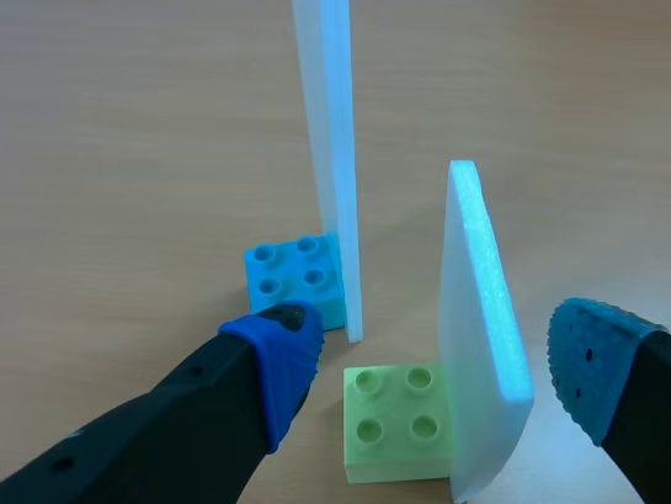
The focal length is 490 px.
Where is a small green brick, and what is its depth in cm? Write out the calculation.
Location: (398, 419)
Opposite edges: (396, 366), (399, 480)
Apparent span = sqrt((399 - 396)^2 + (480 - 366)^2) = 114 px
Actual span: about 3.4 cm
Distance = focal length * actual span / apparent span = 490 * 3.4 / 114 = 14.6 cm
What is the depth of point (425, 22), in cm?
34.3
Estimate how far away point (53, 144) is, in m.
0.243
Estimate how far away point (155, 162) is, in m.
0.239
